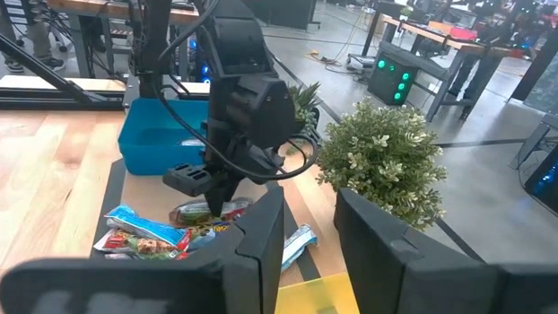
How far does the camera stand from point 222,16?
1.127 ft

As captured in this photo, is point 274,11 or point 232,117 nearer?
point 232,117

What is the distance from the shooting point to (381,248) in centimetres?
6.7

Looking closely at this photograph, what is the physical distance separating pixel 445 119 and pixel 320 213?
374.7cm

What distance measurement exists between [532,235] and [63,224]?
265.3 cm

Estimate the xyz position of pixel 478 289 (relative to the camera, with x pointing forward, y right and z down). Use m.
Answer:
(0.039, 0.028, 0.018)

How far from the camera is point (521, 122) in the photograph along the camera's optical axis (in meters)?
4.075

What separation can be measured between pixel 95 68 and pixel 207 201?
1.923 m

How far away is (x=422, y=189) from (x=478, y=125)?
4101mm

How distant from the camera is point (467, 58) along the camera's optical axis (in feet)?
11.622

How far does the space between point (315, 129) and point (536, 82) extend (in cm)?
562.9

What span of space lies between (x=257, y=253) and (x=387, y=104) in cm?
387.5

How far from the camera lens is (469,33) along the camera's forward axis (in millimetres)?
3289

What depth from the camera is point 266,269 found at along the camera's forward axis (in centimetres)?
7.1

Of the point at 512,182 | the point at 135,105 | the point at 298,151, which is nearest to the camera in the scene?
the point at 135,105

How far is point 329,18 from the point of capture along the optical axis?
557.9cm

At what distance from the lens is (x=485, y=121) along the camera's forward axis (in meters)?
3.844

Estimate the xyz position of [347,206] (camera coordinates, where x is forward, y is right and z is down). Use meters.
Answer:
(0.089, 0.021, 0.015)

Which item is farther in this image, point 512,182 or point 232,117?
point 512,182

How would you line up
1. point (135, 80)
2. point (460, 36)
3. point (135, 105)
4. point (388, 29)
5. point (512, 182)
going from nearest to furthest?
point (135, 105) < point (135, 80) < point (512, 182) < point (460, 36) < point (388, 29)

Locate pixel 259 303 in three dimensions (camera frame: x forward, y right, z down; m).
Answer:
(0.064, -0.004, 0.033)

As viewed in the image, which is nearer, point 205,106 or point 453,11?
point 205,106

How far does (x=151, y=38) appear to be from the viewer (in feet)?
1.834
